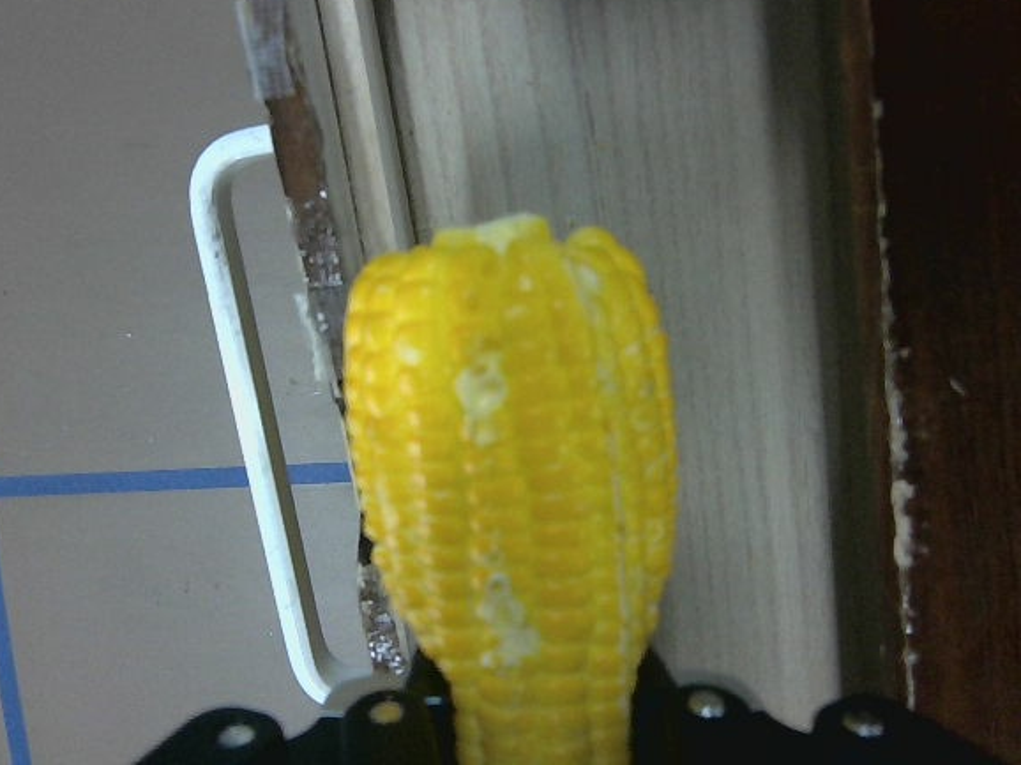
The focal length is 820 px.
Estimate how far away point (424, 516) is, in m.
0.112
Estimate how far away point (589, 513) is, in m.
0.111
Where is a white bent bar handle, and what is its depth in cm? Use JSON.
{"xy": [226, 165], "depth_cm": 21.5}
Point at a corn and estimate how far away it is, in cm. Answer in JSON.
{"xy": [513, 430], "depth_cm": 10.8}
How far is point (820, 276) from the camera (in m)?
0.202
